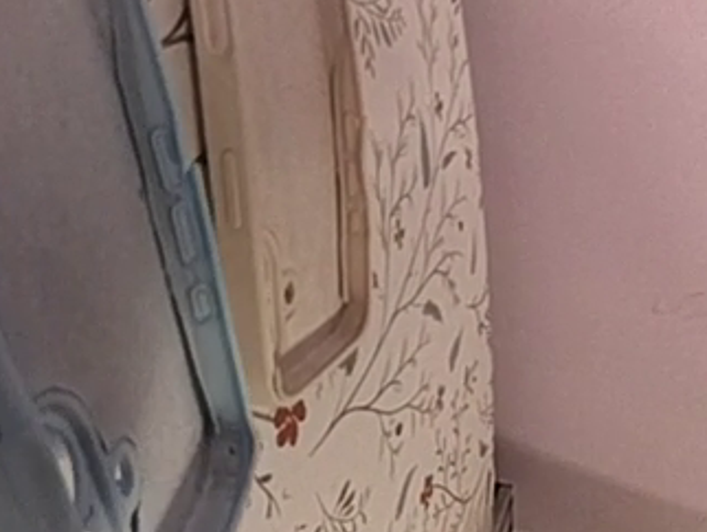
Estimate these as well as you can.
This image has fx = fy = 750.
the spot at [565, 416] depth estimate = 52.4 centimeters.
measured depth of the spot at [475, 416] = 44.2 centimeters.
the spot at [633, 124] vs the spot at [416, 372] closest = The spot at [416, 372].
camera proximity the spot at [657, 495] vs the spot at [380, 352] = The spot at [380, 352].
the spot at [416, 372] to the spot at [633, 124] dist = 22.8 centimeters.
depth of the spot at [372, 198] = 27.2 centimeters.
